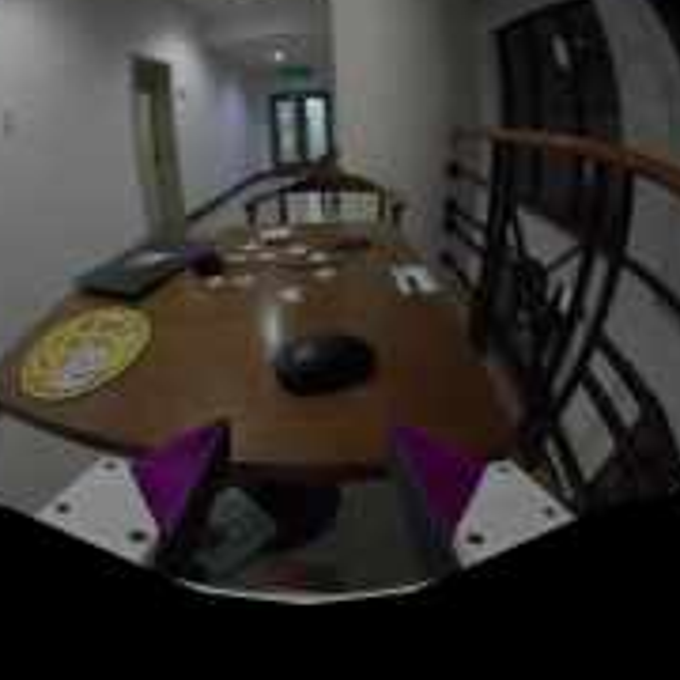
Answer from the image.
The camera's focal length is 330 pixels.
> What distance separates the point at <209, 205> from the camera? Roughly is fine.
420 cm.
> Find the distance between the dark laptop at <141, 270> and the point at <217, 205>. Roughly is fine. If it isn't there, say 'missing'.
458 cm.
> Point to a round yellow mouse mat. If it isn't there, say 'missing'.
<85, 353>
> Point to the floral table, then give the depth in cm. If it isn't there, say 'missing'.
missing
> What depth would a depth sensor at the camera report for the point at <330, 466>? Roughly is fine.
26 cm.
> Point to a door. If it isn't there, say 'missing'.
<296, 126>
> Any brown wooden table in view?
Yep.
